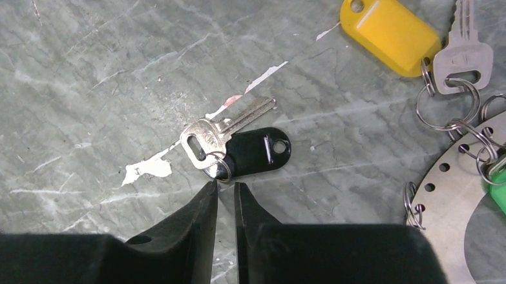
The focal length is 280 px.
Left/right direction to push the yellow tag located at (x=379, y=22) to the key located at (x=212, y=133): left.
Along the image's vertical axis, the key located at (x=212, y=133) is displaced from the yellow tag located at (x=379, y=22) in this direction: down.
